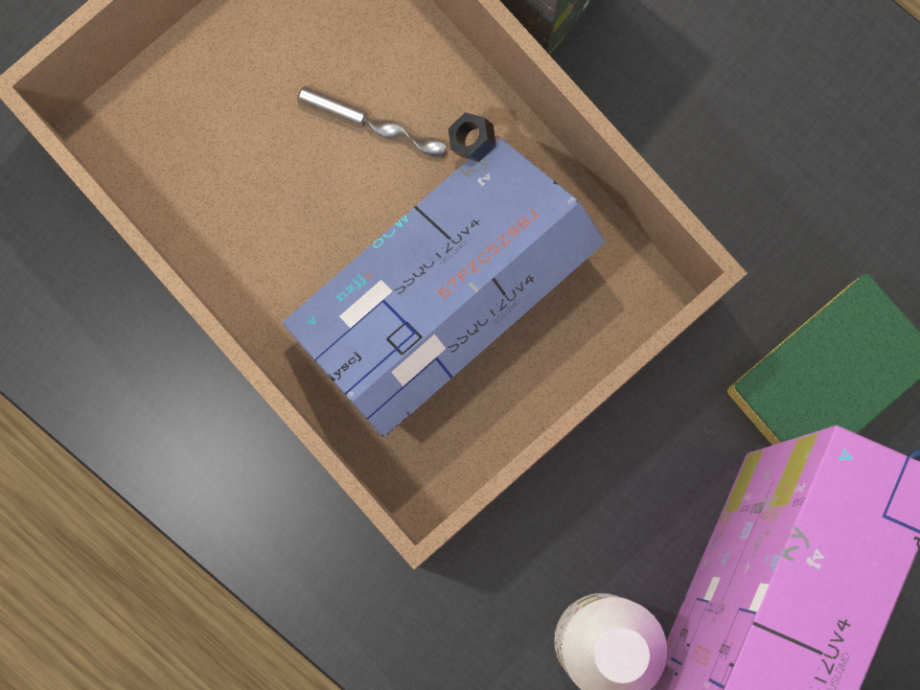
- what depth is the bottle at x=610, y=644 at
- 1.09 m from the camera.
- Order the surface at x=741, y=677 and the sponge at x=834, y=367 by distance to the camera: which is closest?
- The nearer one is the surface at x=741, y=677.
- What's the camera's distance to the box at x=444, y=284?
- Approximately 1.19 m.
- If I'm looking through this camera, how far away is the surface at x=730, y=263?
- I'd say 1.15 m.
